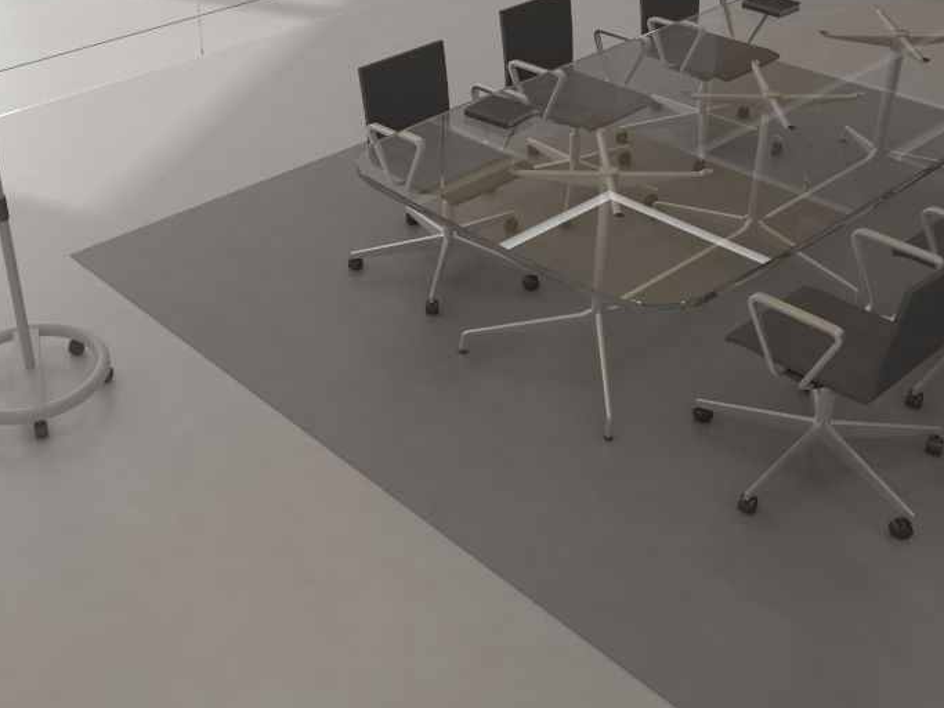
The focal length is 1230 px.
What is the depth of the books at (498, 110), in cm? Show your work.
Opposite edges: (469, 104), (528, 118)
True size ≈ 21.1 cm
Size in pixels = √((528 - 469)² + (118 - 104)²) = 61 px
Depth = focal length · true size / size in pixels = 1230 · 21.1 / 61 = 425.5 cm
